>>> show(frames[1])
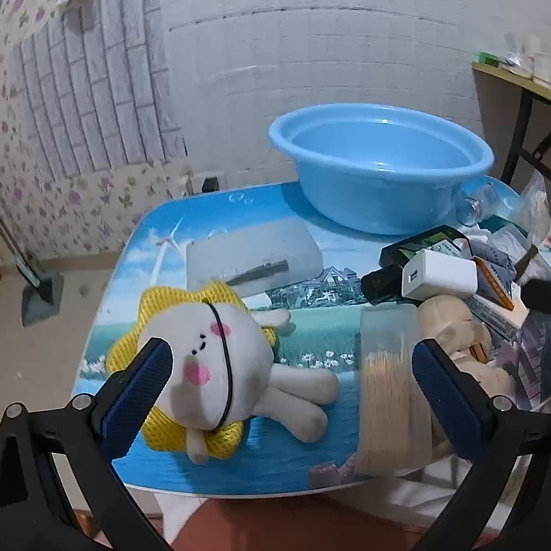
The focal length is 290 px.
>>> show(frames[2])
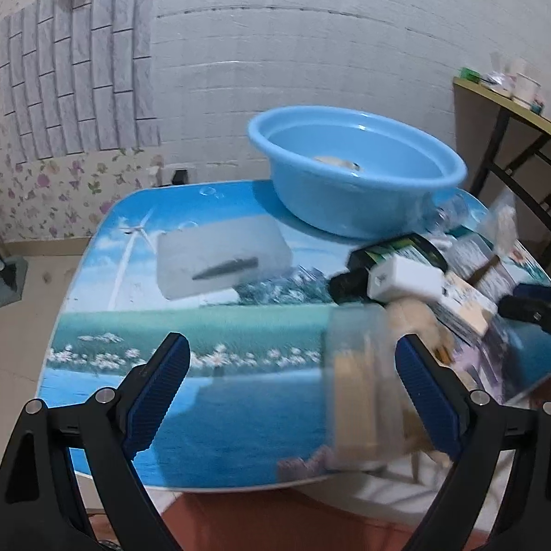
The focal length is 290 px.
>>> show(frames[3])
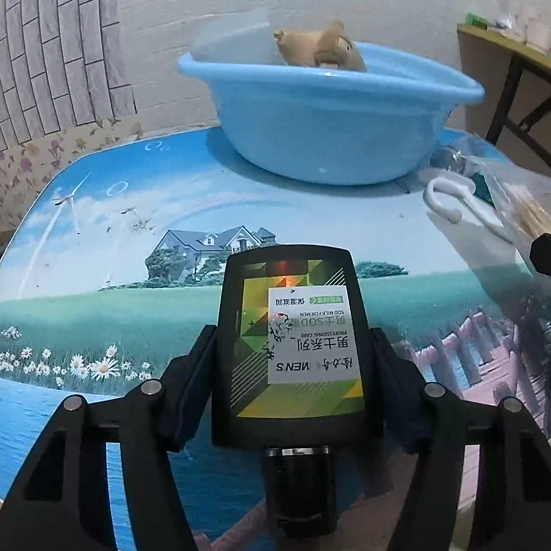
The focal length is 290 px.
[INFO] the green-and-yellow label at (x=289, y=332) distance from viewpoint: 10.2 cm
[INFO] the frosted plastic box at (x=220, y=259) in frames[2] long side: 11.2 cm
